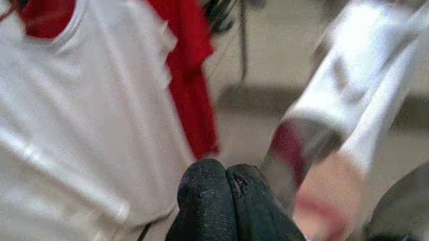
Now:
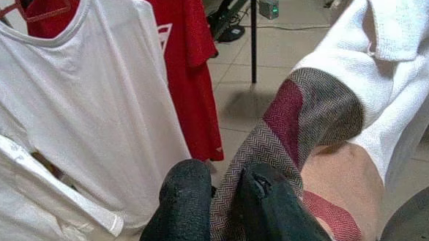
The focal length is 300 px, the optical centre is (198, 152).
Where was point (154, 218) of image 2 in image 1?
on the gripper
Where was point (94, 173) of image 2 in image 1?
[95, 171]
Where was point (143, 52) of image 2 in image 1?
[140, 51]
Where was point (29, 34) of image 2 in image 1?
[27, 37]
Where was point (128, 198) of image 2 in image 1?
[128, 193]
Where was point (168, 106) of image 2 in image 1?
[165, 102]
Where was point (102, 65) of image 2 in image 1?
[100, 65]
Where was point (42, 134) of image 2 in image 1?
[44, 134]
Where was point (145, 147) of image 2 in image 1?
[143, 143]
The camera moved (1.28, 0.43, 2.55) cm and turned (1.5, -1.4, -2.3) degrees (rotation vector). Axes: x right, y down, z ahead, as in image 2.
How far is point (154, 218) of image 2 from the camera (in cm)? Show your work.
Same point in image 1: it moves with the camera, so can't triangulate
Estimated depth ≈ 7.2 cm
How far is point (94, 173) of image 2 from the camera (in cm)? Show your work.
Same point in image 1: (95, 171)
Lens distortion: small
With the camera's turn undone = (95, 171) rotated by (-1.5, 1.4, 2.3) degrees = (102, 175)
Shift in x = 102 − 94 = 8 px, too small to triangulate
Estimated depth ≈ 78.5 cm
